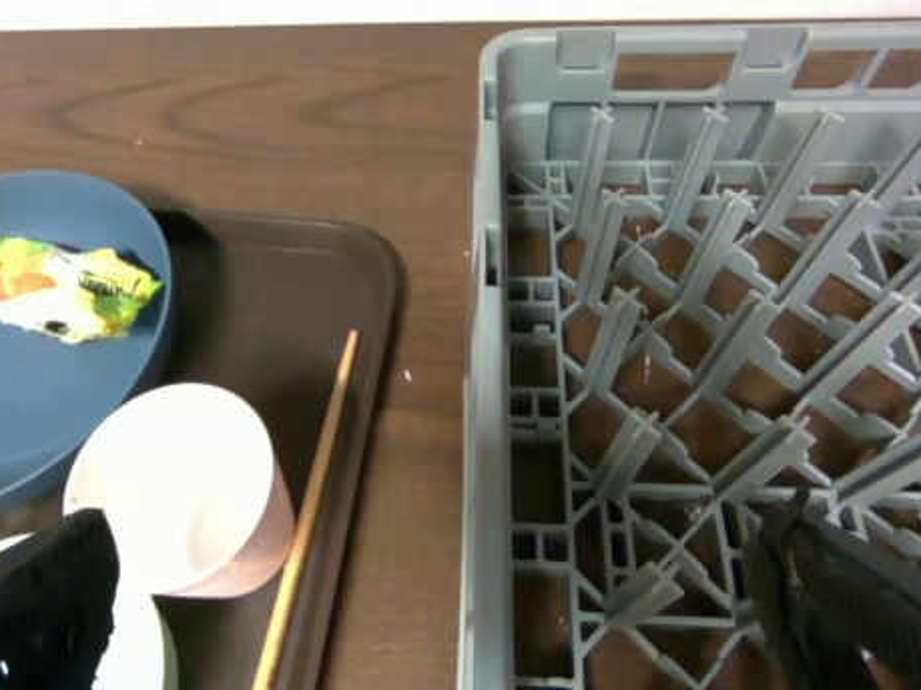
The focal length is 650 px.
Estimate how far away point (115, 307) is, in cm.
34.4
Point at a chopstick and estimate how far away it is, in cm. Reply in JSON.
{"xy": [310, 506], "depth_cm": 30.6}
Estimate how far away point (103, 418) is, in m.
0.336
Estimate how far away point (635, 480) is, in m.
0.296
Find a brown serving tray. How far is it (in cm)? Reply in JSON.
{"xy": [287, 281], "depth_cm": 38.1}
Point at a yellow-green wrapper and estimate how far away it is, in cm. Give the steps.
Position in the image: (69, 295)
Edges: (44, 333), (55, 247)
Span in the image = sqrt((55 - 44)^2 + (333 - 247)^2) = 87 px
True span ≈ 4.9 cm
Depth = focal length * true span / span in the image = 650 * 4.9 / 87 = 36.6 cm
